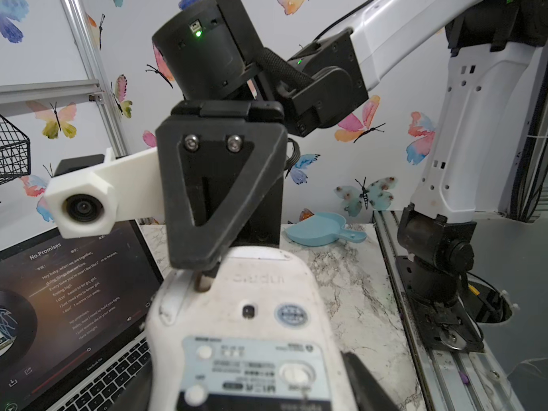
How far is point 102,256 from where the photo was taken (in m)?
0.399

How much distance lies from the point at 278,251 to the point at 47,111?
0.751 m

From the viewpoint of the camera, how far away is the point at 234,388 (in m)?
0.063

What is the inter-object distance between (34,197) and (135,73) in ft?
1.259

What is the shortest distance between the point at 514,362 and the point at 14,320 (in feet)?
2.122

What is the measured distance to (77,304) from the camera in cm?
36.7

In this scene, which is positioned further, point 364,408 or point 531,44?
point 531,44

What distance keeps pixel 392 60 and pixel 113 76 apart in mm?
756

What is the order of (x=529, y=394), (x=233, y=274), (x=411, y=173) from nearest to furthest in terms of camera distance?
(x=233, y=274) → (x=529, y=394) → (x=411, y=173)

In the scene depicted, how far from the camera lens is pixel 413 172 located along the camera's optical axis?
699 millimetres

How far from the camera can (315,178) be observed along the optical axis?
0.743 meters

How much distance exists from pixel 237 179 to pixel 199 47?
0.117 metres

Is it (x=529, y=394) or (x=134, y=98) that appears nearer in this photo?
(x=529, y=394)

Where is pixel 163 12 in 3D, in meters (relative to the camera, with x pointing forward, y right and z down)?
(0.631, -0.265, -0.431)

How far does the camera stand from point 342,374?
0.070 m

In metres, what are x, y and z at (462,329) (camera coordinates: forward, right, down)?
(0.397, 0.262, 0.164)

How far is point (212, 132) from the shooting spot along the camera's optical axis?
0.115 m

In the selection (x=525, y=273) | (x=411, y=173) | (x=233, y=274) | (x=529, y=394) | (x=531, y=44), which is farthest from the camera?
(x=411, y=173)

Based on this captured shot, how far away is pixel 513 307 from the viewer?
1.446 ft

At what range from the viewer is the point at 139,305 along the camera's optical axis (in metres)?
0.439

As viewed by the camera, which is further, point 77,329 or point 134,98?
point 134,98

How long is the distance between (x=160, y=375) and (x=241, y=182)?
6.2 cm

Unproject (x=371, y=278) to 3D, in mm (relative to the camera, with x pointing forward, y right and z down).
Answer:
(526, 183, 132)
